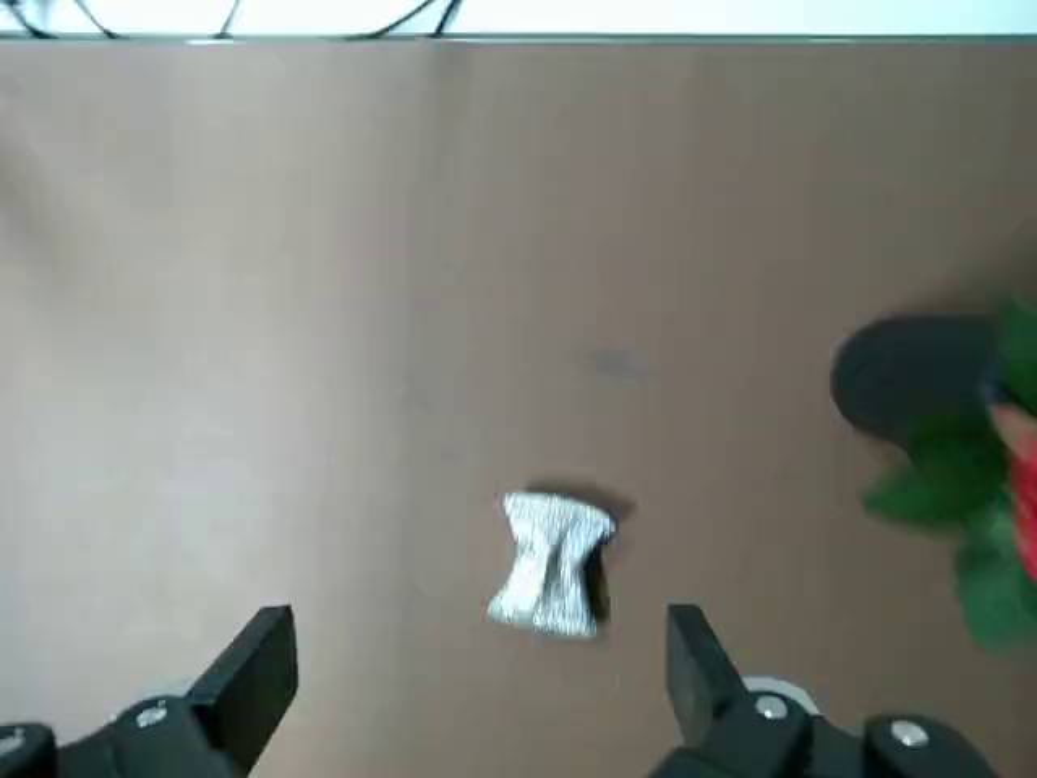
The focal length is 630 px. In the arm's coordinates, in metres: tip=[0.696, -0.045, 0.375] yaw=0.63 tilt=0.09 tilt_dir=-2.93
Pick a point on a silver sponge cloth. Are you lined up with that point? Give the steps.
Silver sponge cloth: pixel (556, 527)
Going straight down, the gripper lands at: (550, 422)
Error right in the picture: about 0.004 m
Error up in the picture: about -0.087 m
Picture right, in the arm's axes = (cos(yaw), sin(yaw)) = (cos(0.63), sin(0.63)) = (0.808, 0.589)
Picture up, in the arm's axes = (-sin(yaw), cos(yaw)) = (-0.589, 0.808)
Move = error right * picture right + error up * picture up = 0.004 * (0.808, 0.589) + (-0.087) * (-0.589, 0.808) = (0.054, -0.068) m
Target = tip + move = (0.696, -0.045) + (0.054, -0.068) = (0.750, -0.113) m
Length of the move = sqrt(0.054^2 + (-0.068)^2) = 0.087 m
Lined up (within 0.02 m)? 0.087 >= 0.02, so no
